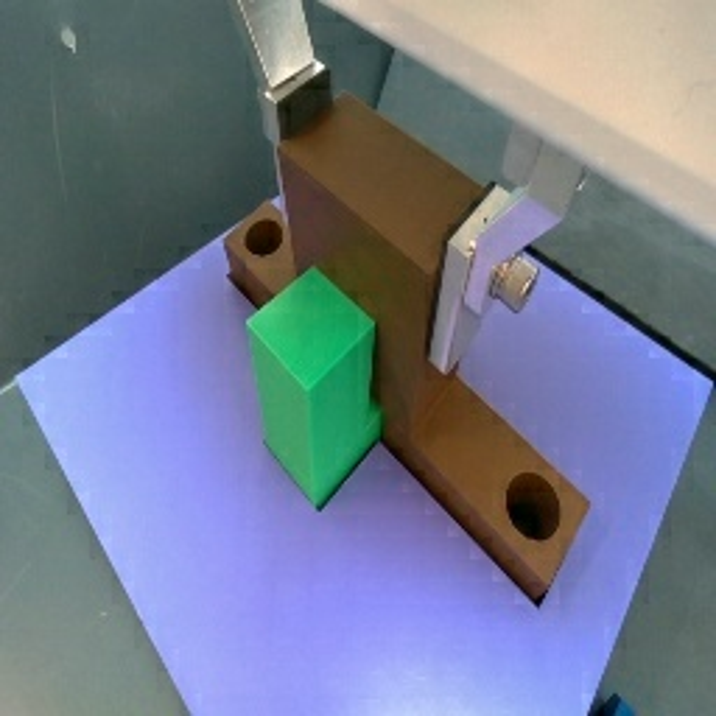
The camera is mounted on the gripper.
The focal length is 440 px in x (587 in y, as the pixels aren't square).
For pixel (185,437) versus pixel (507,583), closer to the camera is pixel (507,583).
Going straight from pixel (141,390) to pixel (504,689) covers 16.6 centimetres.
The depth at pixel (141,390) is 19.1 centimetres.
Taking depth into account, pixel (574,107) and pixel (185,437) are 16.2 centimetres apart.
